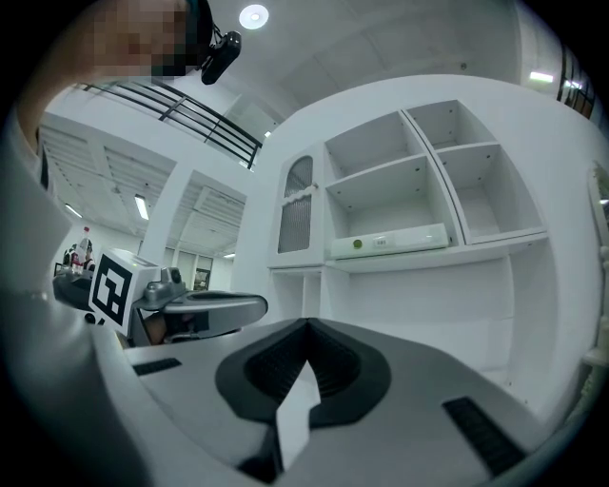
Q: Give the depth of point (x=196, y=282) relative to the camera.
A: roughly 536.4 cm
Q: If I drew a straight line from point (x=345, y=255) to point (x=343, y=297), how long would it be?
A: roughly 24.0 cm
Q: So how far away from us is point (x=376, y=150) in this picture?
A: roughly 64.7 cm
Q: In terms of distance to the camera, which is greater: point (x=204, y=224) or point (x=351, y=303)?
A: point (x=204, y=224)
